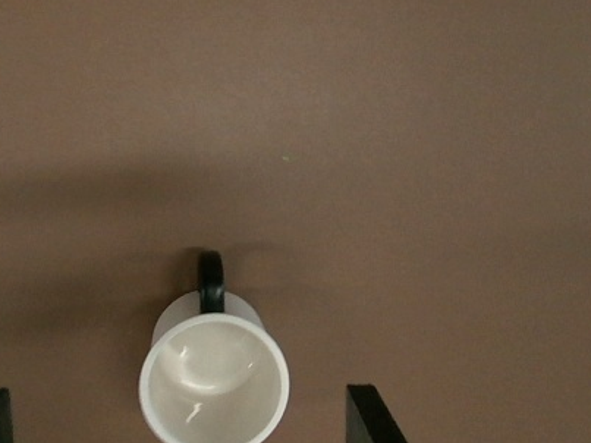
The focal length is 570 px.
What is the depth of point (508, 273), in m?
0.449
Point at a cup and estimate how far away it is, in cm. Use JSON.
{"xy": [214, 386], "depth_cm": 43.4}
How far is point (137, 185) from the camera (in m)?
0.434
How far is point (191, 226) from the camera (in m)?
0.438
